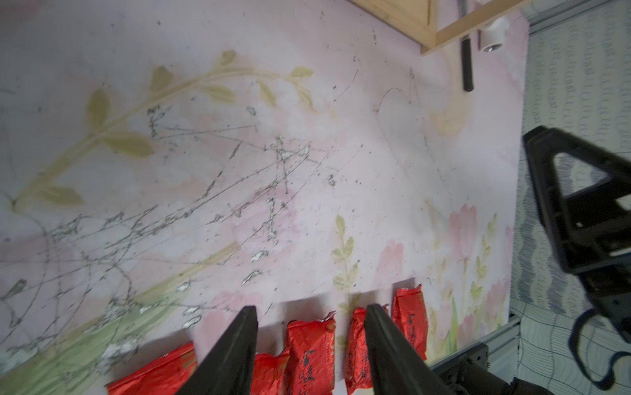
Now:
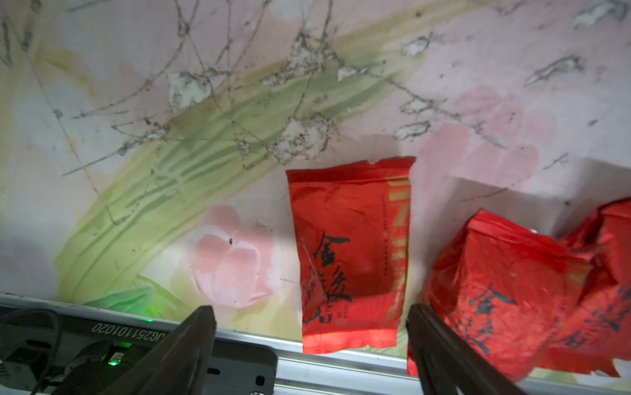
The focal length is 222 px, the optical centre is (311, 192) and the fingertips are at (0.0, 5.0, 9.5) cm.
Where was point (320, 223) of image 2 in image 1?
out of view
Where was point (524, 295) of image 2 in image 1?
[262, 388]
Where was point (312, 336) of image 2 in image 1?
out of view
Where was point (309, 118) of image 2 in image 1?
[123, 339]
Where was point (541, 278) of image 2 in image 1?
[267, 375]
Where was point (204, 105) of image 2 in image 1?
[30, 362]
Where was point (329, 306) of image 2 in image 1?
out of view
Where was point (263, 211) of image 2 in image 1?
out of view
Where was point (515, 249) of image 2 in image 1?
[255, 364]
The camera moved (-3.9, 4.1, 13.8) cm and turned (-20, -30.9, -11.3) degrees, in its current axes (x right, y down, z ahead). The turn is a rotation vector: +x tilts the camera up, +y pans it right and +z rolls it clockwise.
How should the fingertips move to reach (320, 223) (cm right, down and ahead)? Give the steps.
Match in image 1: out of view, so can't triangulate
Depth ≈ 9.7 cm
Right of the camera = (x - centre x) × depth / focal length = (320 - 311) × 9.7 / 222 = 0.4 cm
Down from the camera = (y - centre y) × depth / focal length = (223 - 192) × 9.7 / 222 = 1.4 cm
Offset = (right, down, depth) - fingertips = (0.4, 1.4, 9.7) - (0.0, 5.0, 9.5) = (0.4, -3.6, 0.2) cm
If I closed now, would that point be between the fingertips? no
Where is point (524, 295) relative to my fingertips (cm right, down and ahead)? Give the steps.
Match in image 1: (262, 388)
Lens distortion: small
With the camera's turn undone = (262, 388) rotated by (20, 30.9, 11.3) degrees = (359, 279)
Disparity in x = 359 - 524 = -165 px
Pixels from centre = 359 - 311 = 48 px
Depth = (focal length × move right - pixels from centre × move ahead) / disparity = (222 × (-3.9) - 48 × 13.8) / (-165) = (-865.8 - 662.4) / (-165) = -1528.2 / (-165) = 9.3 cm
Right of the camera ≈ 8.9 cm
Down from the camera ≈ 4.0 cm
Offset = (right, down, depth) - fingertips = (8.9, 4.0, 9.3) - (0.0, 5.0, 9.5) = (8.9, -1.0, -0.2) cm
If I closed now, would that point be between the fingertips? no
